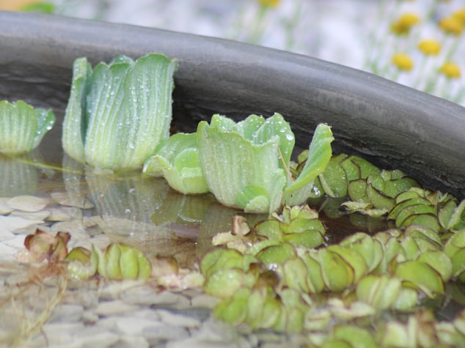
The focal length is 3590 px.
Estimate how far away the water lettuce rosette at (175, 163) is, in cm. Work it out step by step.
Opposite edges: (142, 171), (202, 171)
Actual span ≈ 4.3 cm
Span in pixels = 202 − 142 = 60 px
Depth = focal length × actual span / span in pixels = 3590 × 4.3 / 60 = 257.3 cm
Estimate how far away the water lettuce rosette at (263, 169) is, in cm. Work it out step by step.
Opposite edges: (198, 153), (331, 153)
Actual span ≈ 9.3 cm
Span in pixels = 331 − 198 = 133 px
Depth = focal length × actual span / span in pixels = 3590 × 9.3 / 133 = 251.0 cm
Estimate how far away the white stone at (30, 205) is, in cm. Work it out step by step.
Opposite edges: (6, 201), (47, 205)
Actual span ≈ 2.9 cm
Span in pixels = √((47 − 6)² + (205 − 201)²) = 41 px
Depth = focal length × actual span / span in pixels = 3590 × 2.9 / 41 = 253.9 cm
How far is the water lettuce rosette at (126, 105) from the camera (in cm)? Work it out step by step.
Opposite edges: (120, 56), (120, 170)
Actual span ≈ 8.2 cm
Span in pixels = 170 − 56 = 114 px
Depth = focal length × actual span / span in pixels = 3590 × 8.2 / 114 = 258.2 cm
